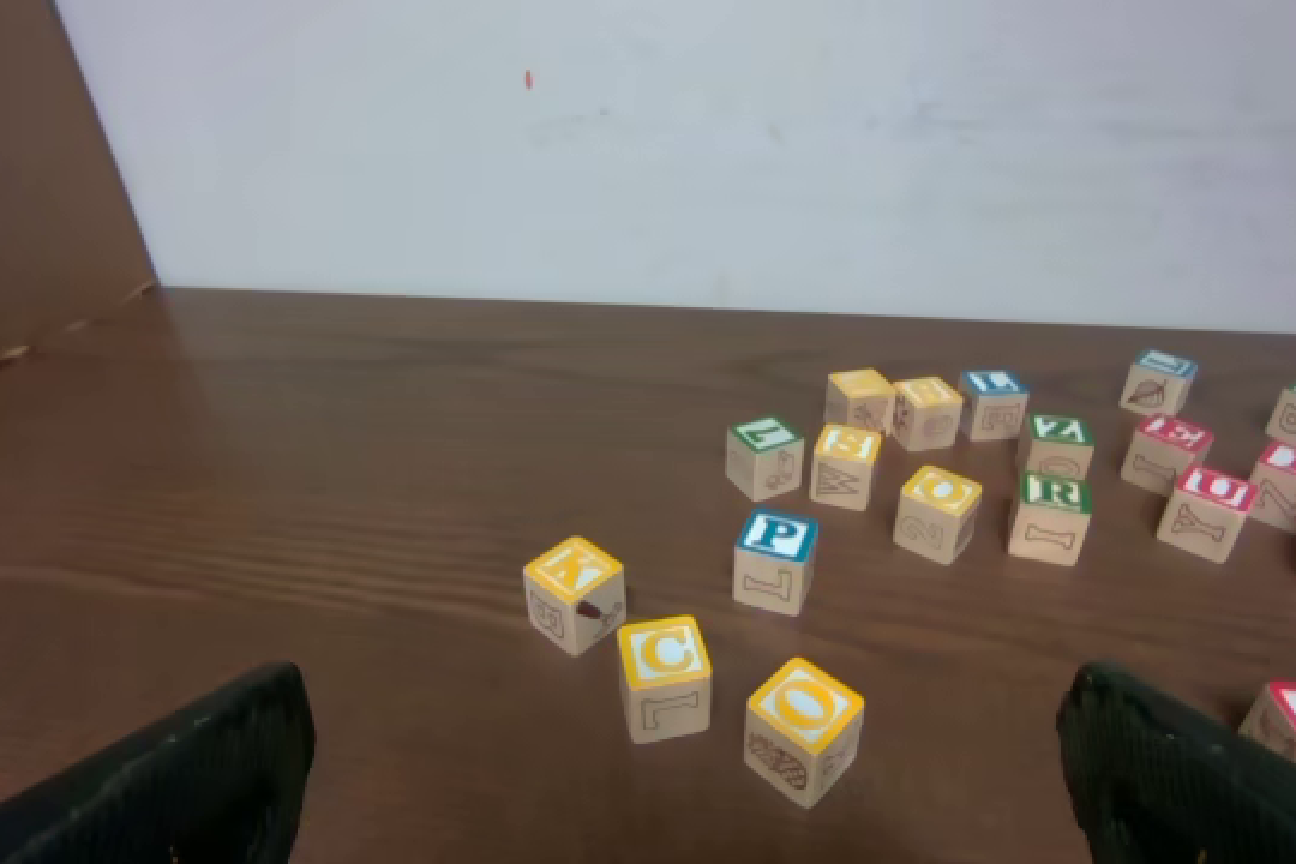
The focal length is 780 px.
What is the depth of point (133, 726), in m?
0.29
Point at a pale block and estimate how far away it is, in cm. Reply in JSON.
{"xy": [666, 663], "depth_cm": 27.4}
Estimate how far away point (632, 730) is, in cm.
27.9
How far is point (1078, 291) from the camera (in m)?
0.58
